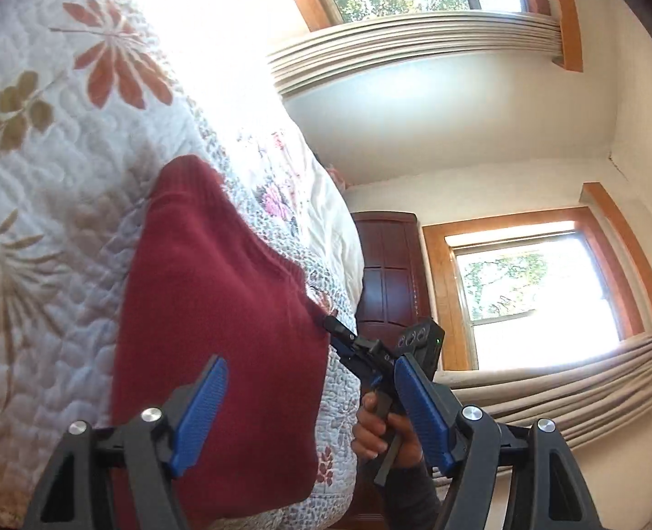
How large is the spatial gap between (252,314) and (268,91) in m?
1.114

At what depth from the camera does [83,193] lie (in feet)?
0.477

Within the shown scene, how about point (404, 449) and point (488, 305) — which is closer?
point (404, 449)

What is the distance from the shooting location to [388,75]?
151.1 centimetres

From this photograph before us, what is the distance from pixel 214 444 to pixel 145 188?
0.227 metres

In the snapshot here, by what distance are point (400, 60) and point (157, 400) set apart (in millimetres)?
1874

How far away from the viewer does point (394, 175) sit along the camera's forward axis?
2263mm

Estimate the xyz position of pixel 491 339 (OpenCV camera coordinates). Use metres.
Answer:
(0.958, 0.407, 1.373)

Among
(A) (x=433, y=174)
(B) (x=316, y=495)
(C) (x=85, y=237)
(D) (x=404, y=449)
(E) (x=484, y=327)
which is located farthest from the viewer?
(A) (x=433, y=174)

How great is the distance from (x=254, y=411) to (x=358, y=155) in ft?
7.078

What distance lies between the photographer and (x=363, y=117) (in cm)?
181.0

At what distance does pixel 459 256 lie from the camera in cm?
179.3

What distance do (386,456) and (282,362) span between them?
184 mm

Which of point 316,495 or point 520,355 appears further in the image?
point 520,355

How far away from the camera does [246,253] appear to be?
0.280m

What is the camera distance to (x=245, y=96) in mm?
867

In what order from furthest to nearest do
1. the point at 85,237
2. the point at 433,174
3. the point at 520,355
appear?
the point at 433,174, the point at 520,355, the point at 85,237

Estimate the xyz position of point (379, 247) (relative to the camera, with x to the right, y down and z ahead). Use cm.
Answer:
(33.0, -10.8, 172.5)

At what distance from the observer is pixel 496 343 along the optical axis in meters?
1.345

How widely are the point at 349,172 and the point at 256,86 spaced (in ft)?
4.588

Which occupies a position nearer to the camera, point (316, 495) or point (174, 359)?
point (174, 359)

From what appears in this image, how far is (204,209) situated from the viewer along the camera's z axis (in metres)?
0.250

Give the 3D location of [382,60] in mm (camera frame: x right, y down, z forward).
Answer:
(357, -1239, 1340)
